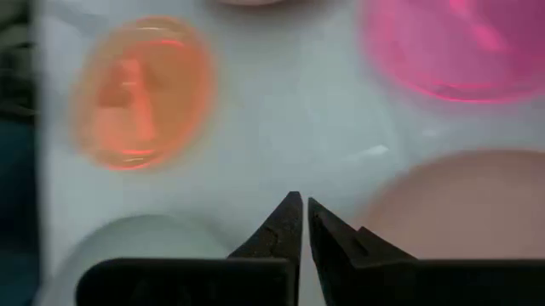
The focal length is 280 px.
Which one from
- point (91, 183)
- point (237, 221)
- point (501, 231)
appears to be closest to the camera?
point (501, 231)

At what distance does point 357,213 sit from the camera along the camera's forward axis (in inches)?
7.83

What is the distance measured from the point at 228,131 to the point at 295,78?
0.242ft

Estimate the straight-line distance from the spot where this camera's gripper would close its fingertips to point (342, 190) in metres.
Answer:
0.104

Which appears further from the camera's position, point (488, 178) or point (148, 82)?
point (148, 82)

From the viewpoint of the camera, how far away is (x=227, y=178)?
234mm

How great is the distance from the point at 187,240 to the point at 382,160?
16.9cm

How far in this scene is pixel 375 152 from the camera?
0.670ft

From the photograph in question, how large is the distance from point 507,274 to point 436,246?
0.557ft

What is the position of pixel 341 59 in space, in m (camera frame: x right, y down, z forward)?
(0.055, -0.079, 0.227)

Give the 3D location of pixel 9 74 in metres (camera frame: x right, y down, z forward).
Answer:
(-0.284, -0.087, 0.295)

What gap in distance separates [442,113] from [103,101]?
12.21 inches

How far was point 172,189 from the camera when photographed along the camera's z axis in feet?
0.807

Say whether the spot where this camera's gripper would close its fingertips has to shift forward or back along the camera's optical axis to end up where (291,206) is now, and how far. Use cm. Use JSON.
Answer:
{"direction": "back", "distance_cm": 1.9}

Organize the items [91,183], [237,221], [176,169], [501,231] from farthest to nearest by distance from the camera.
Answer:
[91,183] → [176,169] → [237,221] → [501,231]

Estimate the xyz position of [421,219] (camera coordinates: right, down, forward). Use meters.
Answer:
(0.099, 0.044, 0.187)

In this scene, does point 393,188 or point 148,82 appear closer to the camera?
point 393,188

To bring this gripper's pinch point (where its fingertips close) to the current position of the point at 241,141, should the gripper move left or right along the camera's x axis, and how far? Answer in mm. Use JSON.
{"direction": "left", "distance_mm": 39}

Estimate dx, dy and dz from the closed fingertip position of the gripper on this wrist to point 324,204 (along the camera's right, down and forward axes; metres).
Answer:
(0.027, 0.018, 0.098)

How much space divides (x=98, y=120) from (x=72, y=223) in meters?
0.105

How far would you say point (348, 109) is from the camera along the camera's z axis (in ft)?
0.712

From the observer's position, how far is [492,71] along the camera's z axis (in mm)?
193

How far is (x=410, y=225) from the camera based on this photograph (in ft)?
0.615

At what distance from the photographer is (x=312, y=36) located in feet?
0.785

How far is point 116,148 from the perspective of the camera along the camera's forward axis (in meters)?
0.264

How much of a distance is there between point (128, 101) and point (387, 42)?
0.809ft

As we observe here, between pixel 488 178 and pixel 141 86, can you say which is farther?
pixel 141 86
